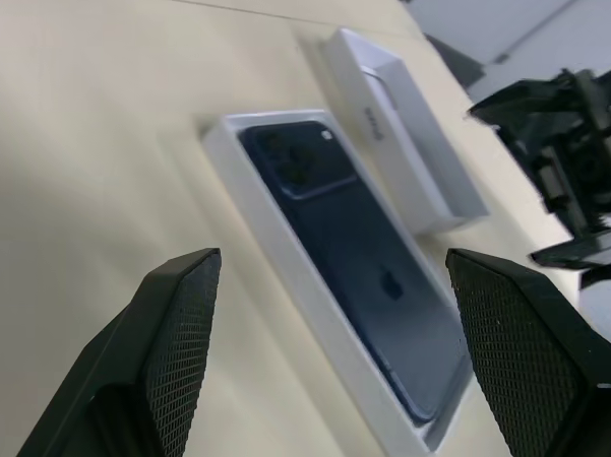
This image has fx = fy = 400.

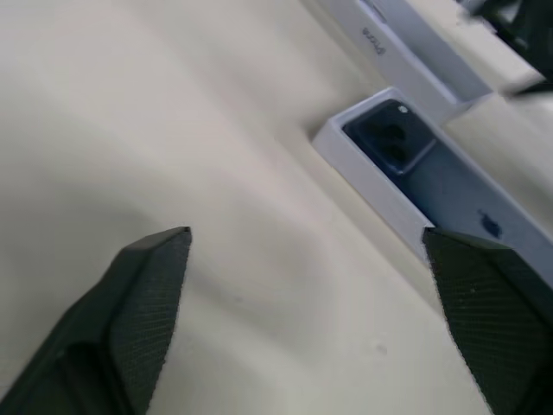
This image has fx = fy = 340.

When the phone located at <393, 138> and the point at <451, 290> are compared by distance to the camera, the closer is the point at <451, 290>.
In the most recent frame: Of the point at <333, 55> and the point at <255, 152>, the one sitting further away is the point at <333, 55>.
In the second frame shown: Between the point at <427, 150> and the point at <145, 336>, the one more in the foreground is the point at <145, 336>.
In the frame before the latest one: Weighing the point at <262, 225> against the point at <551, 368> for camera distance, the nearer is the point at <551, 368>.
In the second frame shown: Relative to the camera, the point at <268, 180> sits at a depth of 6.8 inches.
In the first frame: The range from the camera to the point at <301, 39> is 13.0 inches.
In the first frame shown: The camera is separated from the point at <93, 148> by 6.1 inches.
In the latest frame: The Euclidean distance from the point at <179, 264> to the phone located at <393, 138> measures 6.0 inches.
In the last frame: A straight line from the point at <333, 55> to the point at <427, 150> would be 4.6 inches long.
